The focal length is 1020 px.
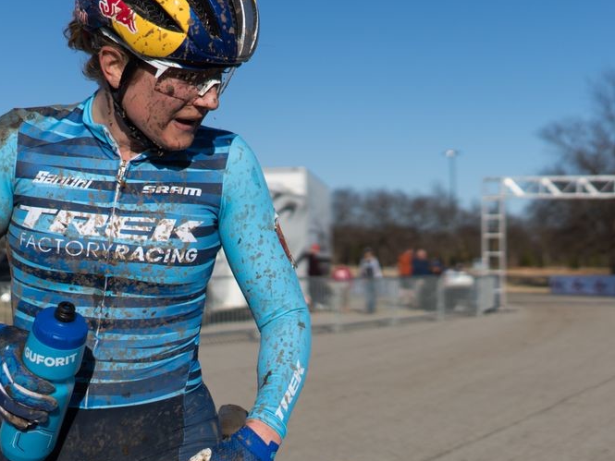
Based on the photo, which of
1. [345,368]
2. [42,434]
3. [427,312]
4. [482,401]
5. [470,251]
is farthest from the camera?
[470,251]

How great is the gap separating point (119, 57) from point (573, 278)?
5362 centimetres

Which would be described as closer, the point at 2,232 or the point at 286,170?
the point at 2,232

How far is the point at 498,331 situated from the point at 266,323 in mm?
21768

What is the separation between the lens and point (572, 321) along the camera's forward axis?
27.3m

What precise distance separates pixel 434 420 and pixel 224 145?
27.0 feet

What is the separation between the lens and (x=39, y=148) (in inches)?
96.2

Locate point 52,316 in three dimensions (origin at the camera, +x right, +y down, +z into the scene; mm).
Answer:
(-477, 160, 1924)

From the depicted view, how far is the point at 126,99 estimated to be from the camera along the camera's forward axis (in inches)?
94.3

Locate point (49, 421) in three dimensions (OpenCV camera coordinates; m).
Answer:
(-0.51, 0.38, 2.05)

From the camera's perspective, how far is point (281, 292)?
2496 millimetres

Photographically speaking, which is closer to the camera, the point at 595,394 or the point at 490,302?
the point at 595,394

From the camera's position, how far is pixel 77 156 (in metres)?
2.43

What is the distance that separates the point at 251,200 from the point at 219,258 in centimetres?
2272

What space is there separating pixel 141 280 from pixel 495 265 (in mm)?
76936

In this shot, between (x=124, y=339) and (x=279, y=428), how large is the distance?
414mm

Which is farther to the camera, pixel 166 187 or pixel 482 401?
pixel 482 401

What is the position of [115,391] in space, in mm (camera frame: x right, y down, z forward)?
(-439, 366, 2359)

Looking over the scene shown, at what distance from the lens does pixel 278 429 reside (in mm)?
2280

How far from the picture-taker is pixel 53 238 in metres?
2.38

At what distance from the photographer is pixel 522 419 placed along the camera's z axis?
1035cm

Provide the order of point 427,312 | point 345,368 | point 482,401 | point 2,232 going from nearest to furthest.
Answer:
1. point 2,232
2. point 482,401
3. point 345,368
4. point 427,312

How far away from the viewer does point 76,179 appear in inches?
95.0
